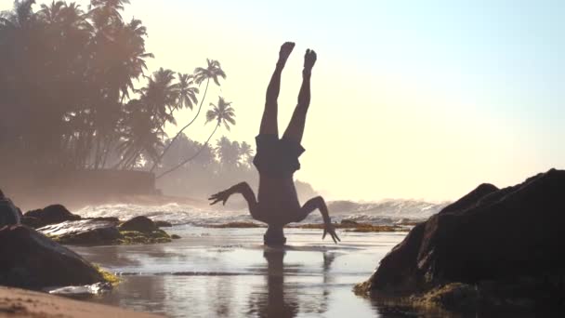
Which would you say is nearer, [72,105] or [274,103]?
[274,103]

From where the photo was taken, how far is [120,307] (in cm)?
685

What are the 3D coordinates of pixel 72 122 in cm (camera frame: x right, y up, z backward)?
(-1718, 301, -6438)

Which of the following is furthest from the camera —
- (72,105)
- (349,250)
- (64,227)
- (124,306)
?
(72,105)

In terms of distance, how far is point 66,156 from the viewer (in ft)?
215

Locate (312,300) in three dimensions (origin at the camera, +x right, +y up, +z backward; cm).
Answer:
(29, -137, -759)

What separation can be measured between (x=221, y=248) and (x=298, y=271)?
512 centimetres

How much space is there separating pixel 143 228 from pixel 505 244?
48.8ft

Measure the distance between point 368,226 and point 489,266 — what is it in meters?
22.0

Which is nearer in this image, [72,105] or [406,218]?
[406,218]

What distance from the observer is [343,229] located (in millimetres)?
28391

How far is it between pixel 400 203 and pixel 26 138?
29.6 meters

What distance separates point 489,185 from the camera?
977 centimetres

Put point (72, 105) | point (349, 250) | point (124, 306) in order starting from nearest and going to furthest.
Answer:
point (124, 306), point (349, 250), point (72, 105)

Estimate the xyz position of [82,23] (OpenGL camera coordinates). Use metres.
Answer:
(-16.82, 11.36, -65.94)

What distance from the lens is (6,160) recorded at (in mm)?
61094

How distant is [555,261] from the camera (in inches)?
294

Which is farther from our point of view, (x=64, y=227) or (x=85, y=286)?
(x=64, y=227)

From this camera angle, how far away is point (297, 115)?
15.4 m

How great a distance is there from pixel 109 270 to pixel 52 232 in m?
7.16

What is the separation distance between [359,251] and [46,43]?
2104 inches

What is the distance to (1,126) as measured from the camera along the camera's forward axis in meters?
60.5

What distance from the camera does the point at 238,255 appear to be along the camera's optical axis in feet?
44.5
